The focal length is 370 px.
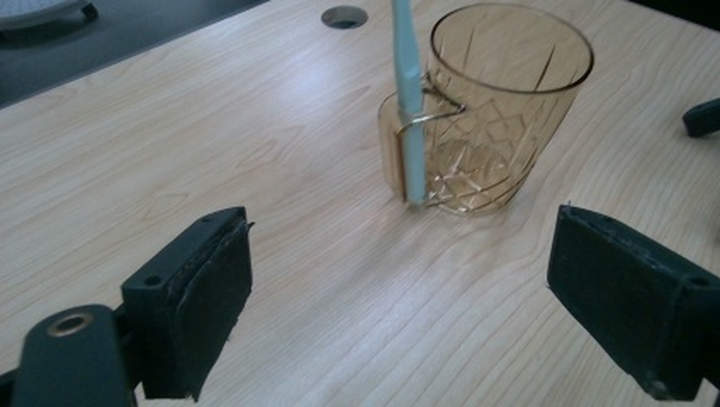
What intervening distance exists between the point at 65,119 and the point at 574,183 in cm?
39.4

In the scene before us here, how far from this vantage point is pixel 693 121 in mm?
273

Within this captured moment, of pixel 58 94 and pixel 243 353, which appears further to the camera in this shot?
pixel 58 94

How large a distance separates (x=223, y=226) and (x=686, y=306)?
0.090 metres

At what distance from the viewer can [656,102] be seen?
30.3 cm

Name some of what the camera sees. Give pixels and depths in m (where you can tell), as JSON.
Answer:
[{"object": "light-blue toothbrush", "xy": [408, 94], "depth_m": 0.165}, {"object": "amber glass cup", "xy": [500, 109]}]

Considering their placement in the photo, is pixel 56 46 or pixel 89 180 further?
pixel 56 46

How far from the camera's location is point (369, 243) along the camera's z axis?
22.9 centimetres

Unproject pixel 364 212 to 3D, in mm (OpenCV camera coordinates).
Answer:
(3, 6, 242)

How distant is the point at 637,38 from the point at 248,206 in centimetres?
39.9

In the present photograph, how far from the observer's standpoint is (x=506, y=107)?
0.163 m

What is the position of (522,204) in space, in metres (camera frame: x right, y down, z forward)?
(0.108, 0.000, 0.245)

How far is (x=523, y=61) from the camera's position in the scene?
0.213 meters

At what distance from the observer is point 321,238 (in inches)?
9.12

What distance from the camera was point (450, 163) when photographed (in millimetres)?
204

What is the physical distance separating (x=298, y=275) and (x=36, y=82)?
161.8cm

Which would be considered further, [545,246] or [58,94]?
[58,94]

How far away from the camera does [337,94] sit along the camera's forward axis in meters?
0.314
